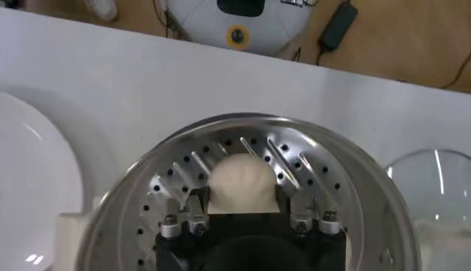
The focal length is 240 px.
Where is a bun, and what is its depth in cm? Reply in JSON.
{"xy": [243, 182], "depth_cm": 22.8}
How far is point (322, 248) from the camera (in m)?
0.137
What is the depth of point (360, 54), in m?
1.185
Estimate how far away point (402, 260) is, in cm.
23.0
